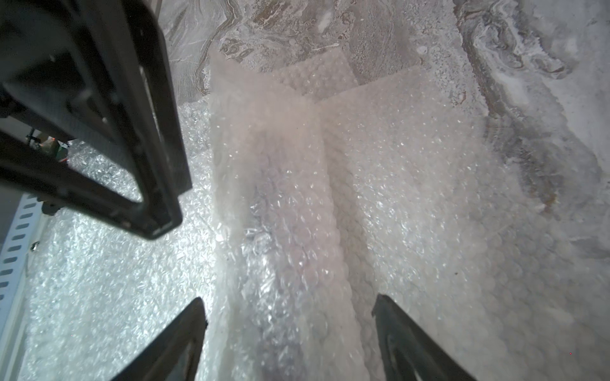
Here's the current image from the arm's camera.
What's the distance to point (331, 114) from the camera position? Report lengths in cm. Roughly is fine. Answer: Approx. 20 centimeters.
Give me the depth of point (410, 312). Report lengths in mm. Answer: Approx. 138 millimeters.
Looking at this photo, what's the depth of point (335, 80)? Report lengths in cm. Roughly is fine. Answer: Approx. 22 centimeters.
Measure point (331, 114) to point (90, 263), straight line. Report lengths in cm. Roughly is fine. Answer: Approx. 26 centimeters.
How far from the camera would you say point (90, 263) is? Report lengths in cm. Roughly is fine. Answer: Approx. 20 centimeters.
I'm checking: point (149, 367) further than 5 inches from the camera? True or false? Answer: False.
